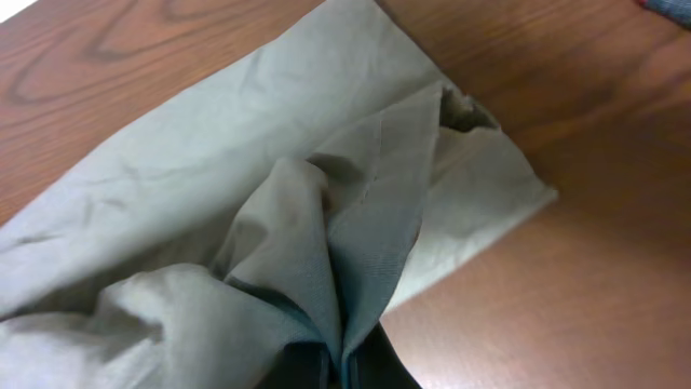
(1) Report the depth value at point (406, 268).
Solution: 224 mm.
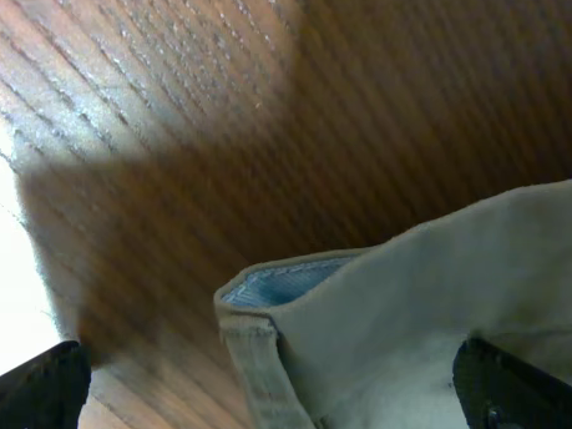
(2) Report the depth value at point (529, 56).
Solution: 89 mm.
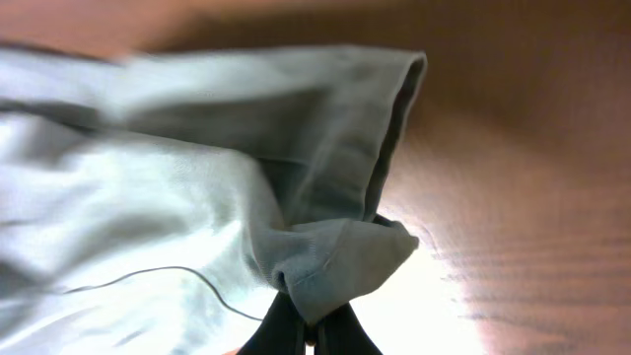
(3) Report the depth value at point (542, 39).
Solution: 129 mm.
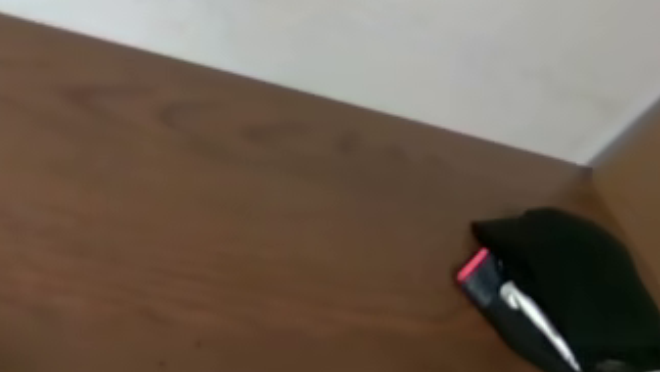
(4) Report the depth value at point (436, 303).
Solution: 721 mm.
